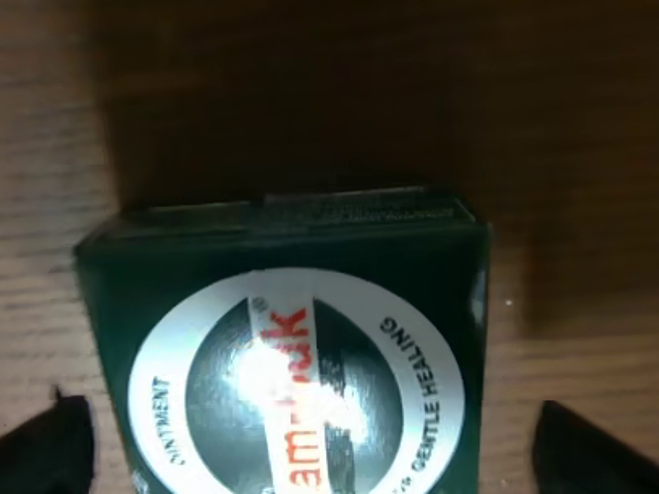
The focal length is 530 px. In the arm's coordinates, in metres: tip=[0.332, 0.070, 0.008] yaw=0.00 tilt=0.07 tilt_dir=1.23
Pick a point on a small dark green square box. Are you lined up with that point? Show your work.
Small dark green square box: at (285, 365)
Where the gripper would land: (310, 441)
Offset right in the picture ≈ -0.004 m
Offset up in the picture ≈ 0.022 m
Picture right, in the arm's axes = (cos(yaw), sin(yaw)) = (cos(0.00), sin(0.00)) = (1.000, 0.000)
Picture up, in the arm's axes = (-sin(yaw), cos(yaw)) = (0.000, 1.000)
Move = offset right × picture right + offset up × picture up = -0.004 × (1.000, 0.000) + 0.022 × (0.000, 1.000) = (-0.004, 0.022) m
New position = tip + move = (0.332, 0.070) + (-0.004, 0.022) = (0.328, 0.092) m
Length of the move = √((-0.004)² + 0.022²) = 0.022 m
Lined up (within 0.02 m)? 0.022 ≥ 0.02, so no
